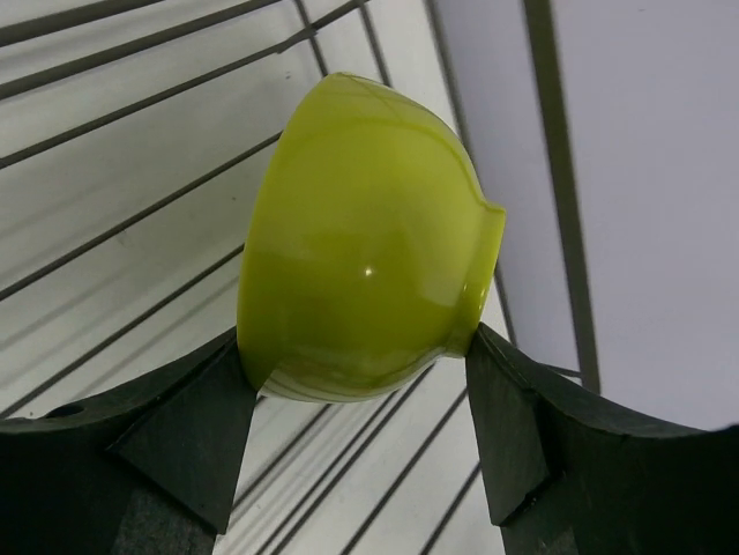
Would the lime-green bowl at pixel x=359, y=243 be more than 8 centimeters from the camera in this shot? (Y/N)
Y
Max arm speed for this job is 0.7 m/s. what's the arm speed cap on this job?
The arm is capped at 0.7 m/s.
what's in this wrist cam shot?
A yellow-green bowl tipped on its side between two black gripper fingers, with dark wire rods and a pale surface behind it.
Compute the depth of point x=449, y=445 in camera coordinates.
35.4 centimeters
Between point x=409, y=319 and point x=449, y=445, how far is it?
27.2 centimeters
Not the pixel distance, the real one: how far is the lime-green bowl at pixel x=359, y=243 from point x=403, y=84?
18.4 centimeters
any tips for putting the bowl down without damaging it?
Lower it slowly clear of the wires, and only open the jaws once it's fully supported.
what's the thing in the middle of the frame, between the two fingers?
It's a glossy yellow-green bowl turned on its side.
